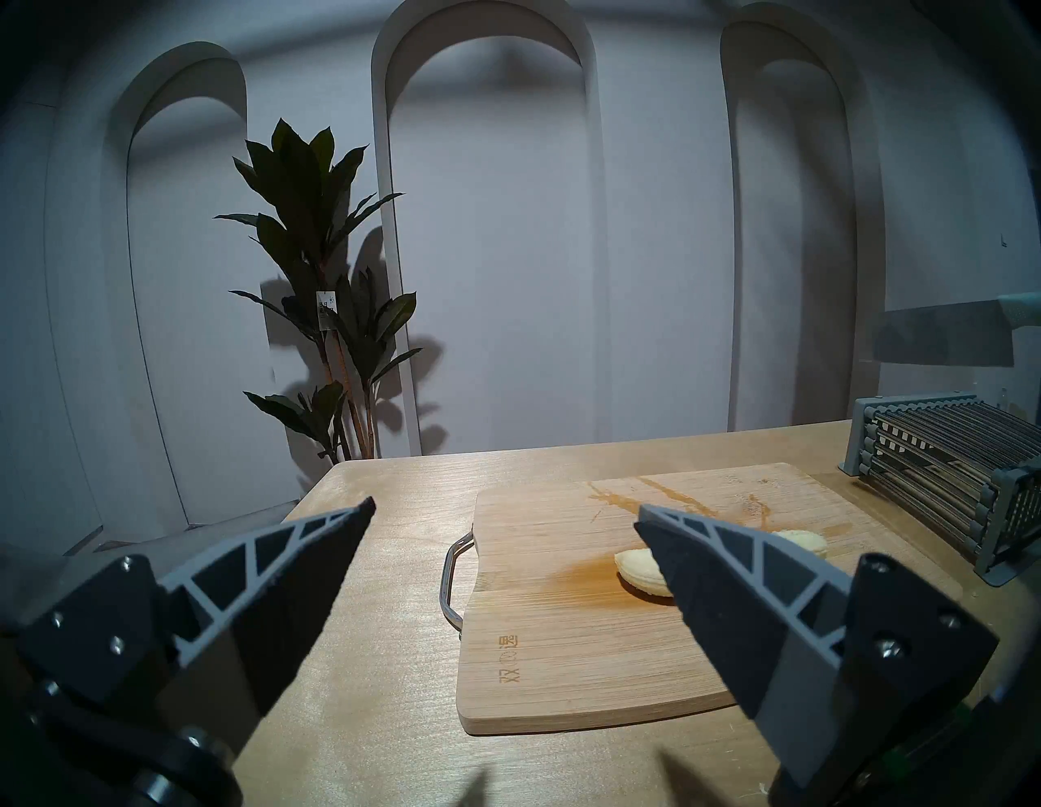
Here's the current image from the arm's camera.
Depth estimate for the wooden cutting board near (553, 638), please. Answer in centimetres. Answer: 23.1
